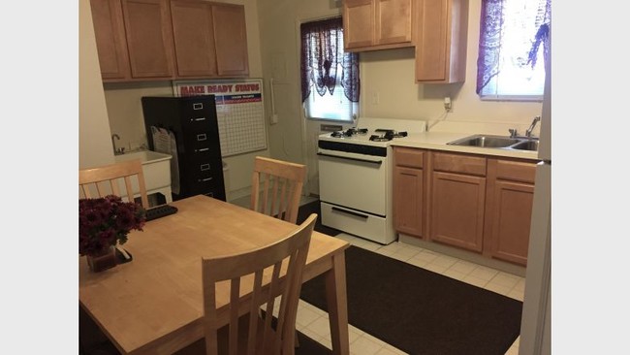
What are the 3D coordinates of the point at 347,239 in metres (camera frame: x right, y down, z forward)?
(0.28, 0.54, 3.47)

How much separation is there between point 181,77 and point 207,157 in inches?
34.3

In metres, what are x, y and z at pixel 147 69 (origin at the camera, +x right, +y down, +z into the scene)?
(-1.58, -1.02, 3.74)

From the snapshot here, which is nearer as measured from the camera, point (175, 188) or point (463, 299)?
point (463, 299)

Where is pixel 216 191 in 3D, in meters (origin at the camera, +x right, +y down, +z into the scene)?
(-1.01, 0.14, 4.08)

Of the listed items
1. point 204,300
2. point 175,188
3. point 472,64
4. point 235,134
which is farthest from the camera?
point 235,134

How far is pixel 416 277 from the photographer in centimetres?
275

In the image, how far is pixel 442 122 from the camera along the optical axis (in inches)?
134

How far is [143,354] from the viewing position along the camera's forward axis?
3.36 ft

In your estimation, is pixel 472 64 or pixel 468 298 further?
pixel 472 64

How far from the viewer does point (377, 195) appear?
321 cm

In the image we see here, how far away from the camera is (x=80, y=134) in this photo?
2.77 metres

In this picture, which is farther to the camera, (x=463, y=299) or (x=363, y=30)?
(x=363, y=30)

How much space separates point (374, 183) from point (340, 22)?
1.75 metres

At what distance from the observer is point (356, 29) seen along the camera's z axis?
348 centimetres

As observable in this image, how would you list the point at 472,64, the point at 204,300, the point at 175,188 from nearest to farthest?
the point at 204,300 → the point at 472,64 → the point at 175,188

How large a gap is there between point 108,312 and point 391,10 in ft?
9.62

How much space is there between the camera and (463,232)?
2869mm

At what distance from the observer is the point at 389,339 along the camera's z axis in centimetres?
212

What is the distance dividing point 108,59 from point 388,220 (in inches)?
110

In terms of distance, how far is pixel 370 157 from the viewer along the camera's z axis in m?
3.16

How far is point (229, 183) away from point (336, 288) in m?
3.42

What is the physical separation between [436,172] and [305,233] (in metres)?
2.01
